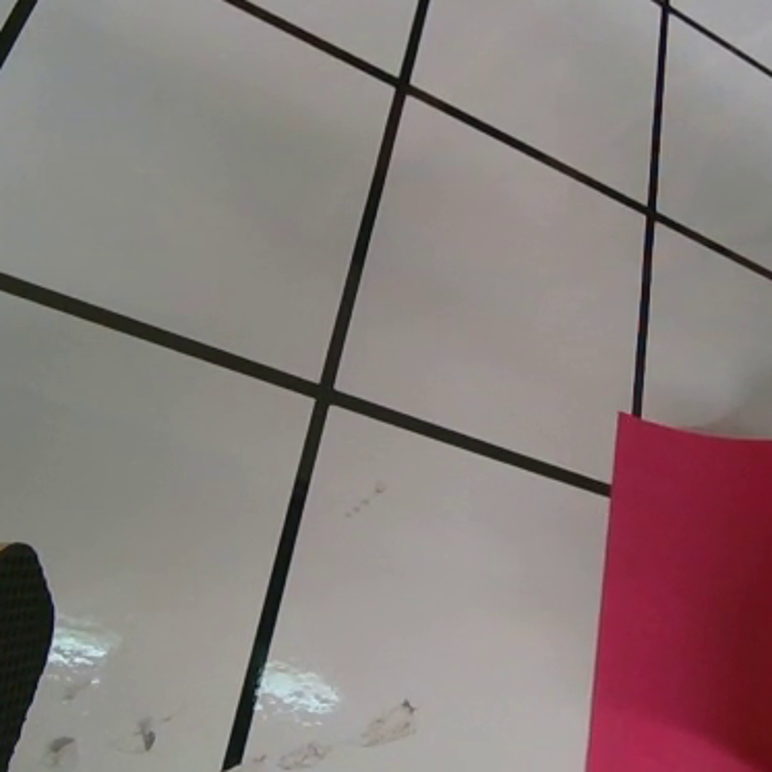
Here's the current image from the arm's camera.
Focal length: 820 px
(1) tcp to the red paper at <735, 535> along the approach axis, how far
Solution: Around 12.5 centimetres to go.
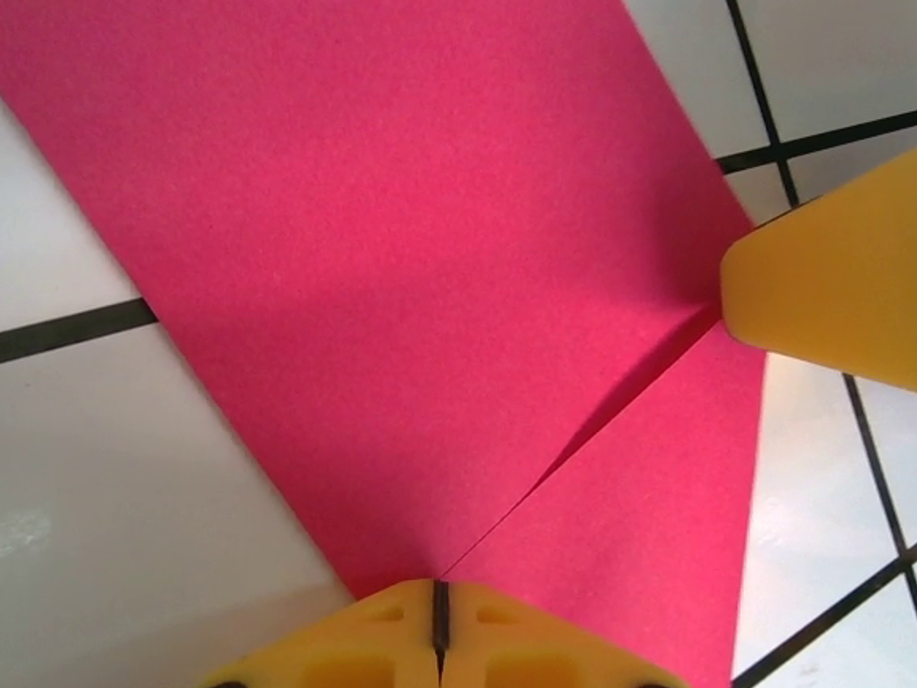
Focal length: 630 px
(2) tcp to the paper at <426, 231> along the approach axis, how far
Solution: Around 3.7 centimetres to go.
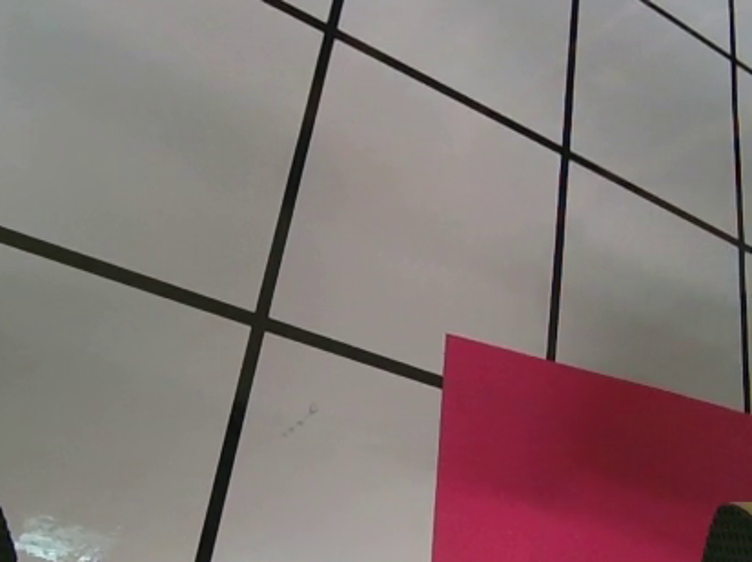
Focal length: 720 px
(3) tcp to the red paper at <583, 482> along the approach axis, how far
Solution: Around 10.7 centimetres to go.
